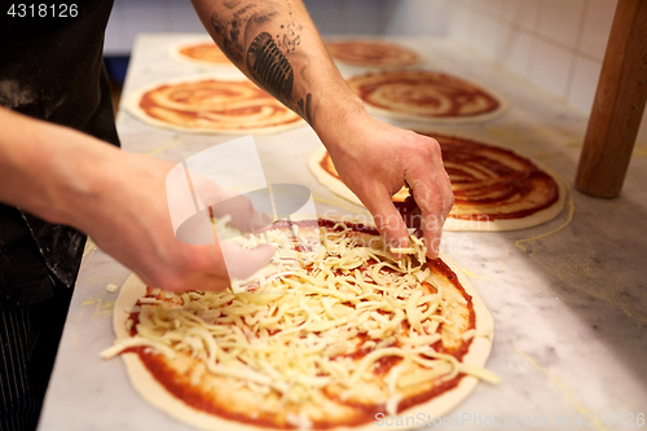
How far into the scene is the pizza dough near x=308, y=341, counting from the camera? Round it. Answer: 53 centimeters
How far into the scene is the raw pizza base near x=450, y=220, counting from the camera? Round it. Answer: 74 centimeters
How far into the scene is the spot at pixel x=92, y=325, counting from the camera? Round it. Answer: 55 centimeters
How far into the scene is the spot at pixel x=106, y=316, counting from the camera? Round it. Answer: 56 centimeters
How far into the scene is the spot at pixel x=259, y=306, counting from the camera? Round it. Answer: 56 centimeters
